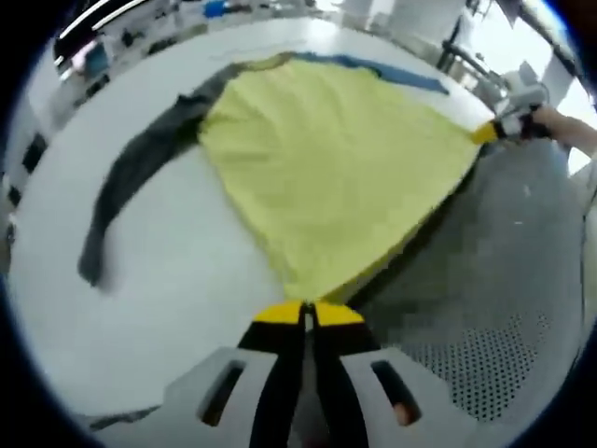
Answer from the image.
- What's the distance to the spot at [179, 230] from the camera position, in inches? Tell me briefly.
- The spot at [179, 230] sits 6 in from the camera.
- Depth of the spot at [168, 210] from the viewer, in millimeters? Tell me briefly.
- Relative to the camera, the spot at [168, 210] sits at a depth of 164 mm.
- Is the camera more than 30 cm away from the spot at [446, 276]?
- Nope
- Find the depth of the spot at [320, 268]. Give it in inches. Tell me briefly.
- In camera coordinates, the spot at [320, 268] has a depth of 6 in.
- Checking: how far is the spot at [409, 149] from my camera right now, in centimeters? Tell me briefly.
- Along the camera's viewing axis, the spot at [409, 149] is 22 cm out.
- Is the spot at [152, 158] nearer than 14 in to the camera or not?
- Yep
